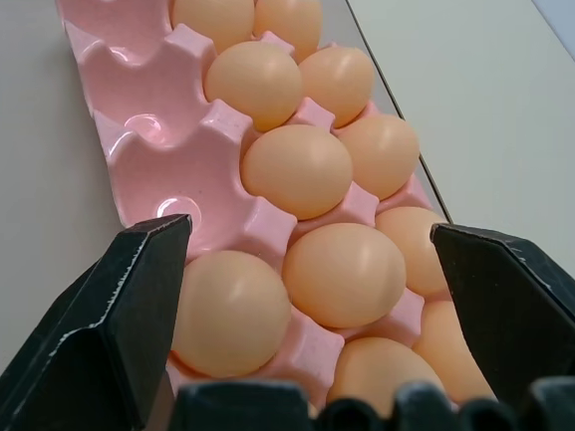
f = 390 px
Could you tell me how far apart the point at (200, 61) and the point at (147, 190) really are?

0.059 metres

I want to know how far the point at (440, 332) is from the point at (538, 302).

0.095 metres

Please give distance of the point at (93, 286) from the point at (327, 157).

0.105 metres

How far is the point at (327, 157) from where the picture was taken?

0.151 metres

Given the point at (93, 286) and the point at (343, 191), return the one farther from the camera.

the point at (343, 191)

Distance from camera to the point at (147, 190): does it exceed 0.36 metres? Reply YES or NO.

NO

is the point at (440, 332) further away than 0.1 metres from cam
Reply YES or NO.

YES

distance from camera to the point at (200, 61)?

0.160 metres

